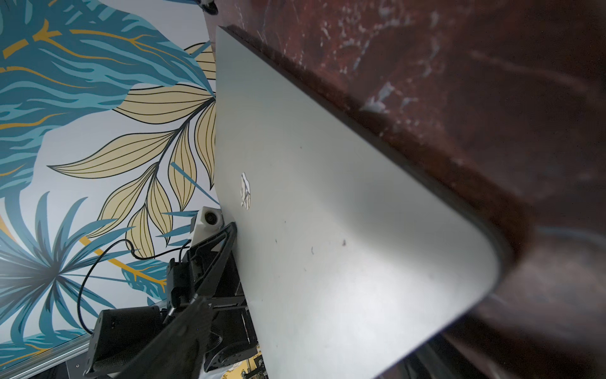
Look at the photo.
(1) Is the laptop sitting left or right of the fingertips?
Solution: Pretty sure it's right.
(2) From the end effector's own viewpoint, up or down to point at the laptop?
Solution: I'd say up.
